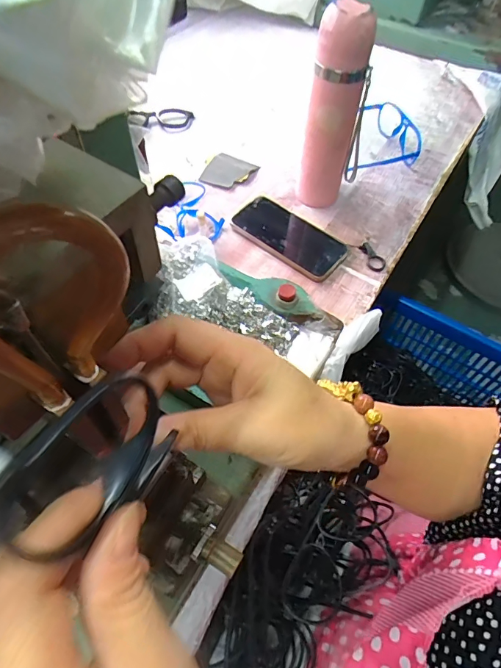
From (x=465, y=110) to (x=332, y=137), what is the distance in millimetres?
415

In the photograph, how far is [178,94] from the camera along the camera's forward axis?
1191 mm

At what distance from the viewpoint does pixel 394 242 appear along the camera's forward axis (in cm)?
60.0

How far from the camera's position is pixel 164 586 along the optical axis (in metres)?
0.304

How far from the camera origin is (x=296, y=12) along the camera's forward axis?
953 millimetres

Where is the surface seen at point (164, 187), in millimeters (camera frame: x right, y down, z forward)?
(-36, -62, 176)

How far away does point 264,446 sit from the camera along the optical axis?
21.2 centimetres

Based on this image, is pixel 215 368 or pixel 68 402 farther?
pixel 215 368

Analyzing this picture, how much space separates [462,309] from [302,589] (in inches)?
53.16

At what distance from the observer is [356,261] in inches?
22.46

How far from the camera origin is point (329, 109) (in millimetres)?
507

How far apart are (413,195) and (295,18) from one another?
2.072 feet

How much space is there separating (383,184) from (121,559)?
2.202 feet

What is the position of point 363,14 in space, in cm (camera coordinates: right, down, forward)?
(11.6, -32.7, 42.5)

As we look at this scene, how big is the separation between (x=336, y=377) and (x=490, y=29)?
3.048ft

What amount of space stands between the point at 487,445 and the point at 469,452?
0.015 m

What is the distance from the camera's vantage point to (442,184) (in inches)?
26.42

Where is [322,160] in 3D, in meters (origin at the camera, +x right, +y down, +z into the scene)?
(0.100, -0.239, 0.573)

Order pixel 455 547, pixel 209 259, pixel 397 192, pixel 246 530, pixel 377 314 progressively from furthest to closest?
pixel 397 192 > pixel 377 314 > pixel 209 259 > pixel 246 530 > pixel 455 547

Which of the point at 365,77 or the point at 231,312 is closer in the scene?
the point at 231,312

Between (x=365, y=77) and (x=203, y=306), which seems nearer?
(x=203, y=306)

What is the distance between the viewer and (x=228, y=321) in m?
0.411

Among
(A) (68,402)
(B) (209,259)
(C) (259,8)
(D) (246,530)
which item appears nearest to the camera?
(A) (68,402)
